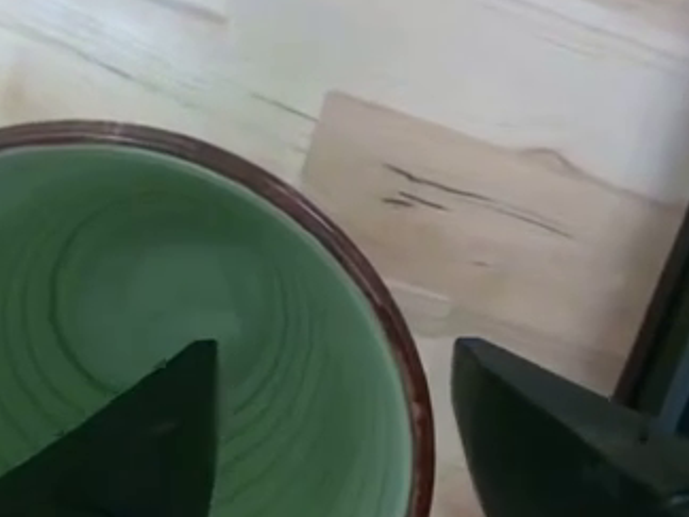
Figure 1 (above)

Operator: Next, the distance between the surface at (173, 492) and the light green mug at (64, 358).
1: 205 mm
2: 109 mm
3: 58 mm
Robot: 2
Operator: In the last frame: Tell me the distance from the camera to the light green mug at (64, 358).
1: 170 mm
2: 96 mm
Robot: 1
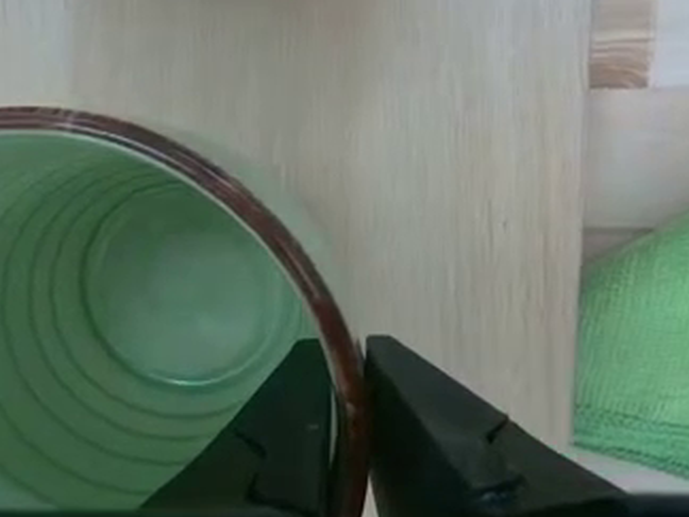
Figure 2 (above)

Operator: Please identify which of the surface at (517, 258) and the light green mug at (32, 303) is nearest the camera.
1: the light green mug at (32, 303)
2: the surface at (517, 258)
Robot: 1
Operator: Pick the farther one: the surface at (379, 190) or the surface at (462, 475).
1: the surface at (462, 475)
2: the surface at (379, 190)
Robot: 2
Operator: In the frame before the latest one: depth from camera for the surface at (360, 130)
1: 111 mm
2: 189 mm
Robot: 2
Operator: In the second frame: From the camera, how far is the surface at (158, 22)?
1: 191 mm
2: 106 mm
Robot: 1
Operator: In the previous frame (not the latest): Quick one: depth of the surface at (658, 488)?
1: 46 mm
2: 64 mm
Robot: 2
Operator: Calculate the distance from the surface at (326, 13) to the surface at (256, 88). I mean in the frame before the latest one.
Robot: 27 mm
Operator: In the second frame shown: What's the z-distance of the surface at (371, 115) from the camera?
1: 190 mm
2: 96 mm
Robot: 1
